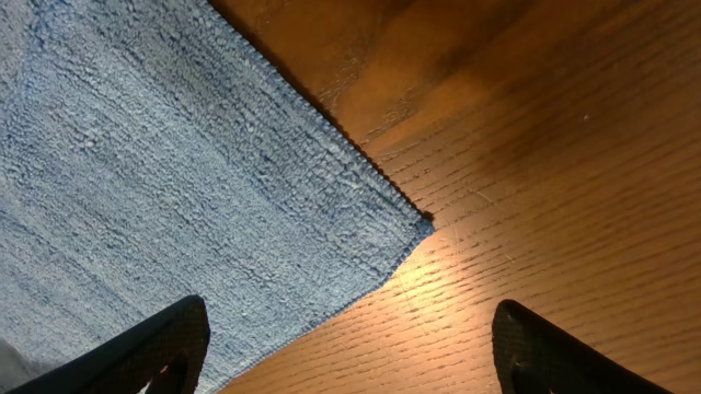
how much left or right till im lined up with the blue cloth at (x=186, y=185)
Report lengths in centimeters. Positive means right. -6.6
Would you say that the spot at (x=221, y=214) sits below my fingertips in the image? no
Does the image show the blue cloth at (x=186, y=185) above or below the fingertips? above
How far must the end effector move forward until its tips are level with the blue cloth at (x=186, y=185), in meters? 0.062
